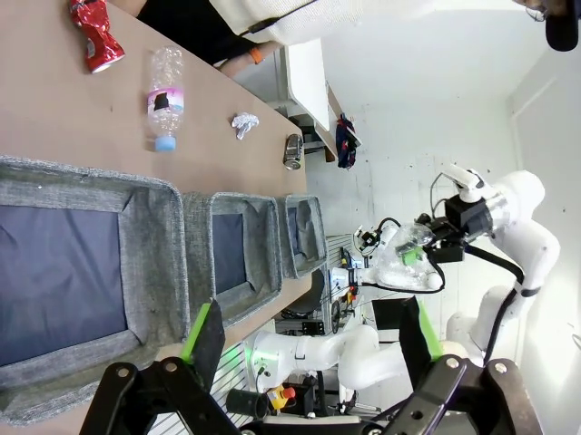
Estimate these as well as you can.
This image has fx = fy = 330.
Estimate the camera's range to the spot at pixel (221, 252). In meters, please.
0.64m
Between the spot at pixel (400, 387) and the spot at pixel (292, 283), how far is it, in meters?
2.94m
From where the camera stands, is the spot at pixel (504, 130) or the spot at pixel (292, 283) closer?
the spot at pixel (292, 283)
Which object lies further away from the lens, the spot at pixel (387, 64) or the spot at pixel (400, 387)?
the spot at pixel (400, 387)
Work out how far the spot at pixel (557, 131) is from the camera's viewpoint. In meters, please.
2.16m
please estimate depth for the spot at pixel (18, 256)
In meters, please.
0.25m
